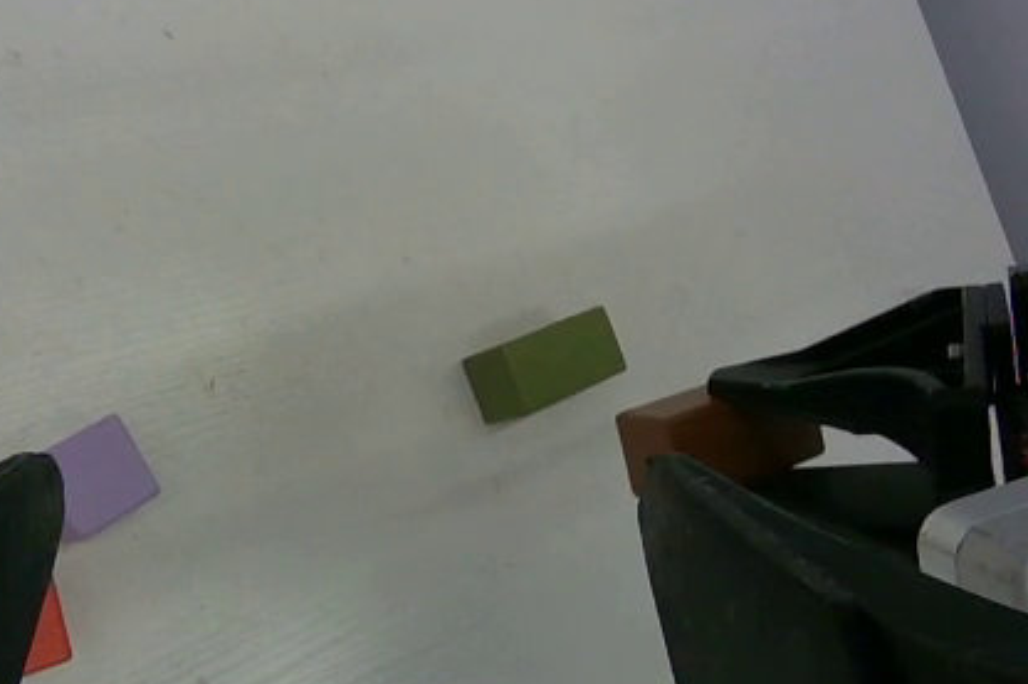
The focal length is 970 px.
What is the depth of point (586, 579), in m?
0.43
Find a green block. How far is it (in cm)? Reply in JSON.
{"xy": [544, 366], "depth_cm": 40.2}
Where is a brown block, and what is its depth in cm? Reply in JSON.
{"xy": [712, 438], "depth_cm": 33.4}
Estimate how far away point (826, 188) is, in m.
0.56
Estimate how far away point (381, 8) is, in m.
0.43
